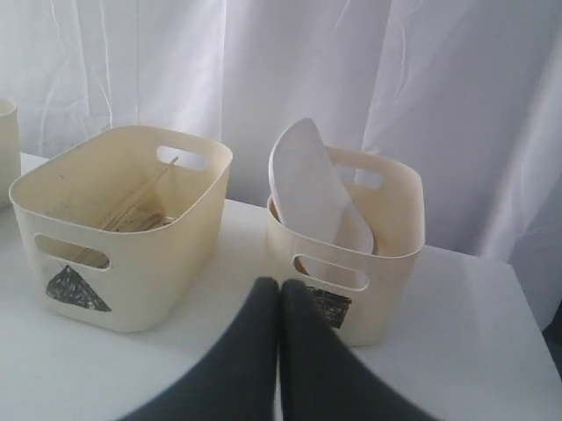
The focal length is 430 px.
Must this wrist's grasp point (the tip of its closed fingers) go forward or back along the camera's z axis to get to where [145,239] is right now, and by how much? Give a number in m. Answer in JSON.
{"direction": "forward", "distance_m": 0.294}

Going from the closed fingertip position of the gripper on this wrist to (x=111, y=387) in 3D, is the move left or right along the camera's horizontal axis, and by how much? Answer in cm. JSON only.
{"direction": "left", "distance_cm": 16.3}

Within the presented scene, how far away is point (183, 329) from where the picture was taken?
50.0 cm

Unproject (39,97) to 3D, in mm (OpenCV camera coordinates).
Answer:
(-456, -178, 830)

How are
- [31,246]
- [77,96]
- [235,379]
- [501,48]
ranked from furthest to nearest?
[77,96] > [501,48] > [31,246] > [235,379]

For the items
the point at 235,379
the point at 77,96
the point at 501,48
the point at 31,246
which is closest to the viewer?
the point at 235,379

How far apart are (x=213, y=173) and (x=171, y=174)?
74 millimetres

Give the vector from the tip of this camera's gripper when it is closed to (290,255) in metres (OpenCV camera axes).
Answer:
(0.012, 0.036, 0.336)

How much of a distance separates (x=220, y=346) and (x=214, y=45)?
0.676m

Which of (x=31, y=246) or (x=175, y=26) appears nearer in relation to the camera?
(x=31, y=246)

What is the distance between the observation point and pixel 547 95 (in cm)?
62.8

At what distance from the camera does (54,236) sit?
0.422m

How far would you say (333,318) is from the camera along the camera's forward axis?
0.484 m

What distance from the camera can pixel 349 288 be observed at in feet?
1.495

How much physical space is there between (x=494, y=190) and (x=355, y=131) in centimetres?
25.3

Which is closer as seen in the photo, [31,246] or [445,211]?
[31,246]

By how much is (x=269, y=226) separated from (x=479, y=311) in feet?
1.083

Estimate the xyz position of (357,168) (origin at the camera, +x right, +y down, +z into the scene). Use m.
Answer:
(0.122, -0.035, 0.677)

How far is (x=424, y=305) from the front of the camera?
0.590 meters

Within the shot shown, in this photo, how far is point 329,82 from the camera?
68.0cm

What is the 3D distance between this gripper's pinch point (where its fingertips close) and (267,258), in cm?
38.8

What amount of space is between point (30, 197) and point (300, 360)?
467 millimetres

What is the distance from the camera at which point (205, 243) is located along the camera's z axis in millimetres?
552

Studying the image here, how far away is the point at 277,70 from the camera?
0.687 metres

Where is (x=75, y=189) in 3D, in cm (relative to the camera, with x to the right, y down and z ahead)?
(-25.1, -0.2, 53.6)

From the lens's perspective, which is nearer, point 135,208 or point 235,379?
point 235,379

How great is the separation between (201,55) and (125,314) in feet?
1.419
